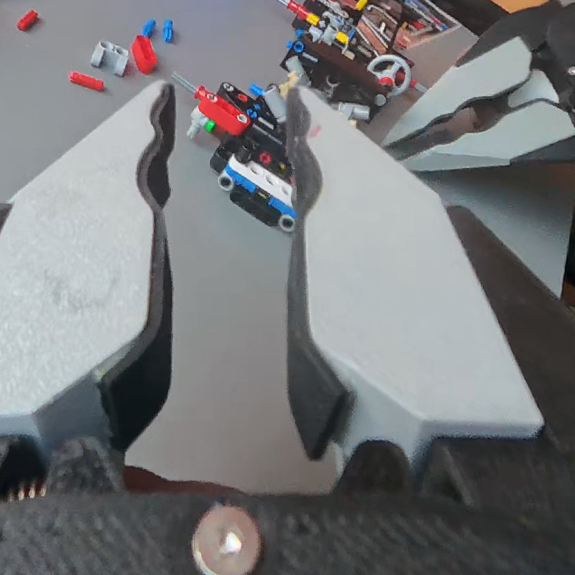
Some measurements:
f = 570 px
The surface at column 3, row 156 and the surface at column 462, row 401 sit about nineteen centimetres from each other.
Of the surface at column 3, row 156 and the surface at column 134, row 359, the camera is farther from the surface at column 3, row 156.
Of the two, the surface at column 216, row 482 and the surface at column 445, row 395, the one nearest the camera is the surface at column 445, row 395.
The distance from the camera to the surface at column 187, row 56 is thirty centimetres.
In the real scene, the surface at column 176, row 351 and the surface at column 187, row 56 are separated by eighteen centimetres, point to point.
In camera coordinates, the surface at column 462, row 401 has a depth of seven centimetres.
The depth of the surface at column 176, row 351 is twenty centimetres.
